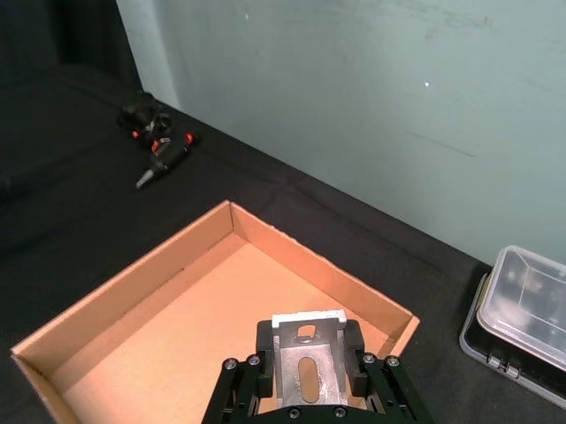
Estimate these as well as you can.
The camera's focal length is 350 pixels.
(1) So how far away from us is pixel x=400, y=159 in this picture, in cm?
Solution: about 65.7cm
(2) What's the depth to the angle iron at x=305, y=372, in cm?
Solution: about 15.6cm
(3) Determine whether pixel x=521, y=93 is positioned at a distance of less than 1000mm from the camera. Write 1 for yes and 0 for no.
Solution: 1
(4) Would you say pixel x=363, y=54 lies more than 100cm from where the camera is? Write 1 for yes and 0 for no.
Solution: 0
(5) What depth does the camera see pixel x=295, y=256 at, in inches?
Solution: about 12.4in
